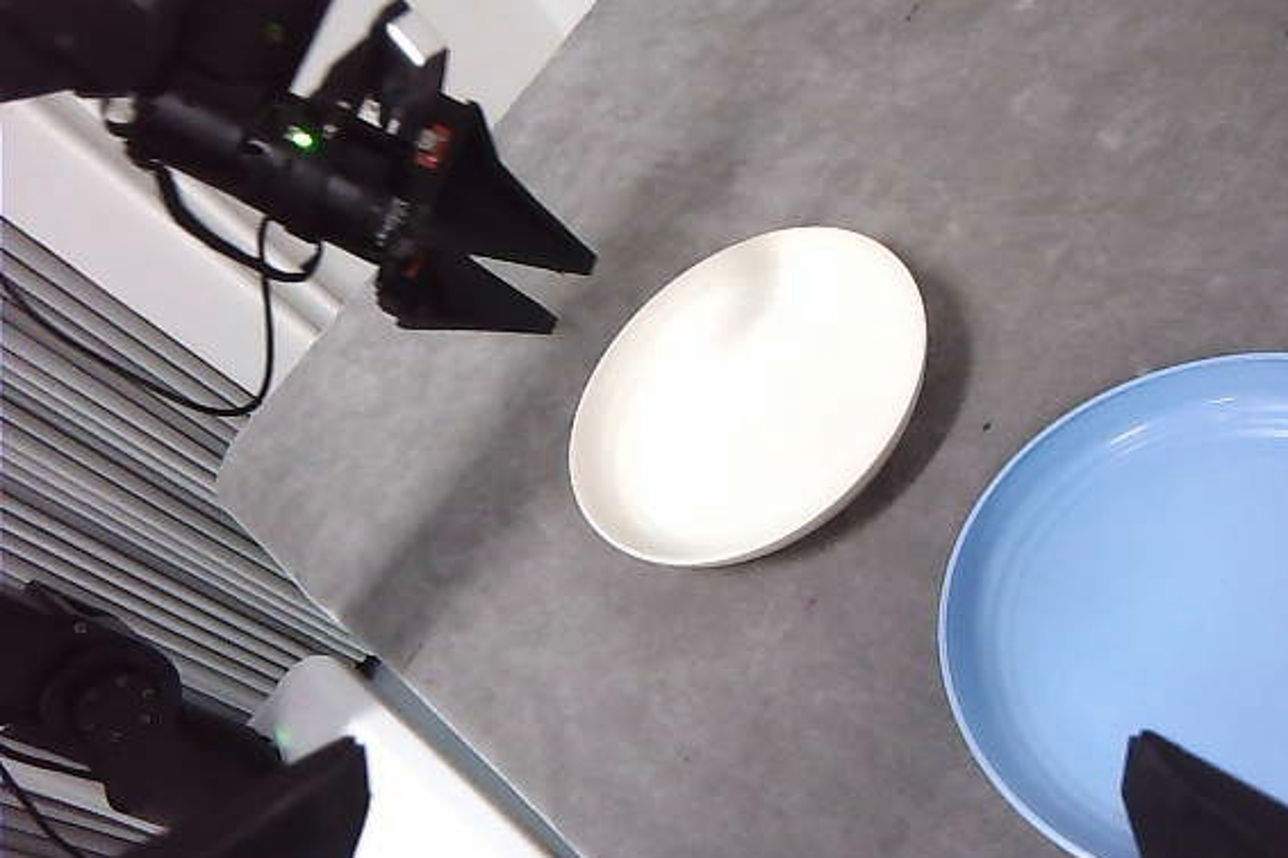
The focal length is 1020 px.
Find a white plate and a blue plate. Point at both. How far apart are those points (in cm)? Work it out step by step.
White plate: pixel (752, 397), depth ≈ 52.9 cm
Blue plate: pixel (1229, 592), depth ≈ 36.2 cm
Difference across the image ≈ 18.9 cm
Depth difference = 52.9 − 36.2 = 16.7 cm
Distance = √(difference across the image² + depth difference²) = √(18.9² + 16.7²) = 25.2 cm
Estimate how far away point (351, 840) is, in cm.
11.9
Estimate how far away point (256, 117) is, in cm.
40.3
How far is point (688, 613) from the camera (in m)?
0.486
